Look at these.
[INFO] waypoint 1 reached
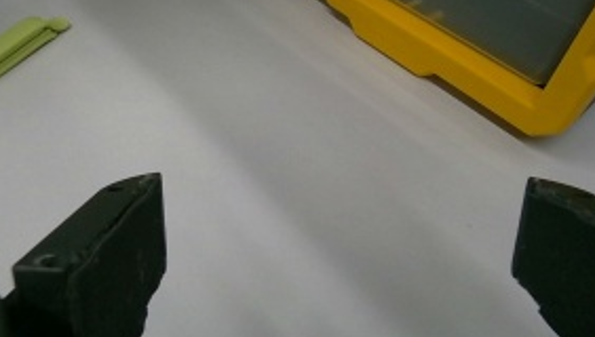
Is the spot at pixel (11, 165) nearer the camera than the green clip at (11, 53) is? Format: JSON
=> {"result": true}
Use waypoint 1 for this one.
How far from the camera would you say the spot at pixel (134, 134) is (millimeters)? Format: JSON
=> {"result_mm": 222}
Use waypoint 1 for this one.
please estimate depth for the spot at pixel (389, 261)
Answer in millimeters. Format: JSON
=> {"result_mm": 185}
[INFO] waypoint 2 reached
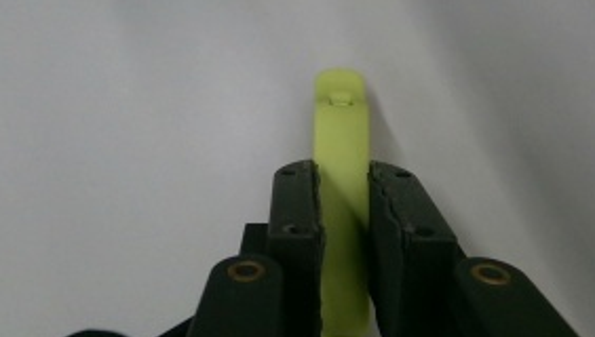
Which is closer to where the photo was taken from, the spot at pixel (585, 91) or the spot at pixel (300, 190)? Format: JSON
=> {"result": "spot at pixel (300, 190)"}
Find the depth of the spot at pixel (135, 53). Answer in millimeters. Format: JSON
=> {"result_mm": 142}
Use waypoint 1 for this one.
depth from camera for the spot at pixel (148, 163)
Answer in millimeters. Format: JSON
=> {"result_mm": 211}
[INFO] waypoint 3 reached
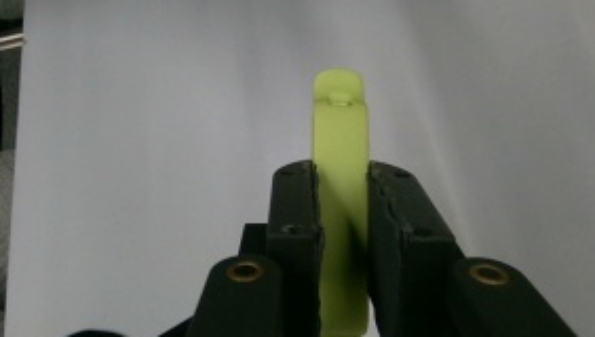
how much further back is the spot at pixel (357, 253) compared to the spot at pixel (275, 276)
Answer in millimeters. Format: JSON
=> {"result_mm": 23}
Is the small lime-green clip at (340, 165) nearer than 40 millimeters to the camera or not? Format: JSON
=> {"result": false}
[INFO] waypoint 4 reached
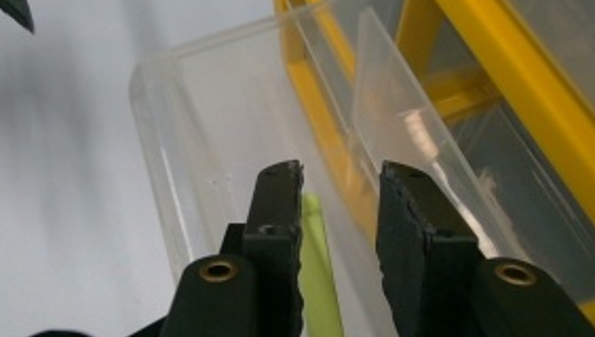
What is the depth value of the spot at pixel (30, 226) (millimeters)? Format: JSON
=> {"result_mm": 323}
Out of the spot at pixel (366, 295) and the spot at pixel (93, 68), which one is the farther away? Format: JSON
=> {"result": "spot at pixel (93, 68)"}
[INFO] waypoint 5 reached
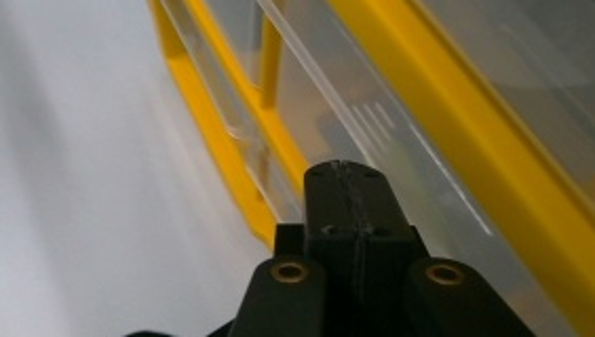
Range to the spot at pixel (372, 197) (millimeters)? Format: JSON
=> {"result_mm": 100}
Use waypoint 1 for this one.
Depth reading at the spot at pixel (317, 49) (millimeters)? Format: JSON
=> {"result_mm": 267}
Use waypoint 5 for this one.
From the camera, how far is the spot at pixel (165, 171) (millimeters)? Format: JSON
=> {"result_mm": 303}
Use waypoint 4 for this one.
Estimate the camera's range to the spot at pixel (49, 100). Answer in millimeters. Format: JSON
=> {"result_mm": 371}
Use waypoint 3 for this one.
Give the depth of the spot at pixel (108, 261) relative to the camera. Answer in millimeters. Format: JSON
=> {"result_mm": 199}
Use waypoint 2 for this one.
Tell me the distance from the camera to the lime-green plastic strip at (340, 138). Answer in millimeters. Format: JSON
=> {"result_mm": 100}
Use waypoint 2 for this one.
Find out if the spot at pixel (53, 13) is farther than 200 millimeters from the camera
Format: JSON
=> {"result": false}
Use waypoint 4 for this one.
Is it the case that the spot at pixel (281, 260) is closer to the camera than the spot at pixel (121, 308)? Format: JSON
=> {"result": true}
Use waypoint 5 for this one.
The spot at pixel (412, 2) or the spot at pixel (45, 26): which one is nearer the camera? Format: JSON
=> {"result": "spot at pixel (412, 2)"}
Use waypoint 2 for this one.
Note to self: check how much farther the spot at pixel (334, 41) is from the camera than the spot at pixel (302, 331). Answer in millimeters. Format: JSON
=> {"result_mm": 62}
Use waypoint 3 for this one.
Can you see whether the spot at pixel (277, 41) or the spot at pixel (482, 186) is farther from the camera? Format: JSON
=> {"result": "spot at pixel (277, 41)"}
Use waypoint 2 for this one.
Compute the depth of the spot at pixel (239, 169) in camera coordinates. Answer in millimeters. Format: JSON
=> {"result_mm": 128}
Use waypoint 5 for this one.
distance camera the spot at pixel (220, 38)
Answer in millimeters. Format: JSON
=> {"result_mm": 203}
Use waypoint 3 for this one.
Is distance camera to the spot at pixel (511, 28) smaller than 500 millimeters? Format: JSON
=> {"result": true}
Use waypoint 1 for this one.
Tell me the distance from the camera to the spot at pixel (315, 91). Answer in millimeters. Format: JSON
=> {"result_mm": 246}
